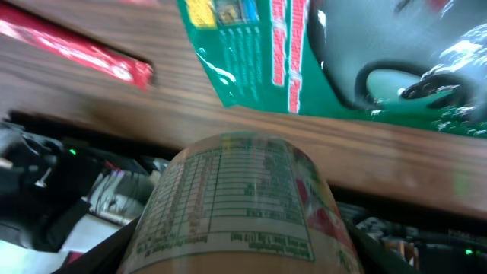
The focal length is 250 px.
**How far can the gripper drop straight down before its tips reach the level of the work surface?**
10.4cm

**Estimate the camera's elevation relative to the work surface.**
12.0cm

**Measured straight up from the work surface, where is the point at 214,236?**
11.4cm

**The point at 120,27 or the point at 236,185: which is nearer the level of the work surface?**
the point at 120,27

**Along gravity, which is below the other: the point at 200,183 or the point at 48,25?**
the point at 48,25

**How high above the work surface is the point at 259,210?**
10.4cm

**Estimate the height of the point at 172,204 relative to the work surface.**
10.8cm

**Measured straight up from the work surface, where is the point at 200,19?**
1.7cm

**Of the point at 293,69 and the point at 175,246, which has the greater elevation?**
the point at 175,246

